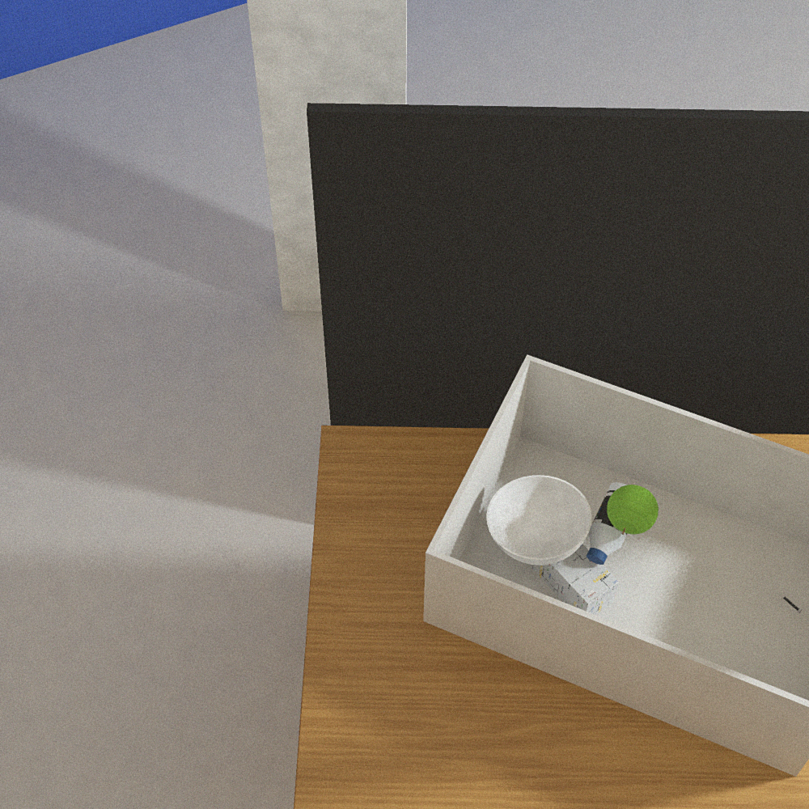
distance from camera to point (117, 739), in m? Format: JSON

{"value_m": 2.7}

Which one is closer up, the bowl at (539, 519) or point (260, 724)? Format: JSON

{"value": "bowl at (539, 519)"}

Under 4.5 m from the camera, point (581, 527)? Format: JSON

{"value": true}

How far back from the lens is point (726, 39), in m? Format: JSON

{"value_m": 4.0}

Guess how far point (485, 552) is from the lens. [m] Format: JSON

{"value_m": 2.1}

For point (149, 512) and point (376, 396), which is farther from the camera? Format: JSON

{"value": "point (149, 512)"}

